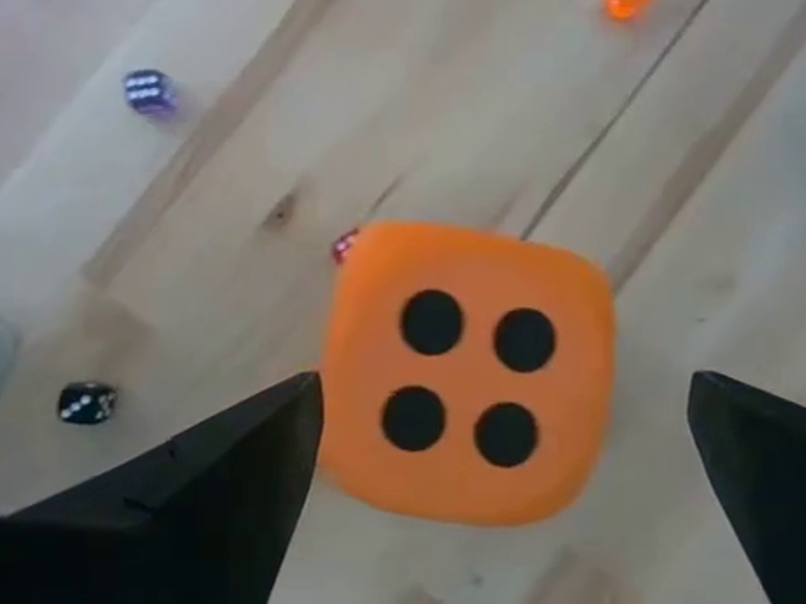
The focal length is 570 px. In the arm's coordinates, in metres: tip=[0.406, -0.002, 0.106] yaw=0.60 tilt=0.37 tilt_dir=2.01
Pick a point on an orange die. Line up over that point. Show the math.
Orange die: pixel (467, 374)
Where the gripper would land: (487, 367)
Offset right in the image ~ -0.005 m
Offset up in the image ~ -0.002 m
Image right, in the arm's axes = (cos(yaw), sin(yaw)) = (cos(0.60), sin(0.60)) = (0.825, 0.565)
Image up, in the arm's axes = (-sin(yaw), cos(yaw)) = (-0.565, 0.825)
Move = offset right * image right + offset up * image up = -0.005 * (0.825, 0.565) + (-0.002) * (-0.565, 0.825) = (-0.003, -0.004) m
Target = tip + move = (0.406, -0.002) + (-0.003, -0.004) = (0.403, -0.006) m
Distance to move = sqrt((-0.003)**2 + (-0.004)**2) = 0.005 m
Already lined up (within 0.02 m)? 0.005 < 0.02, so yes
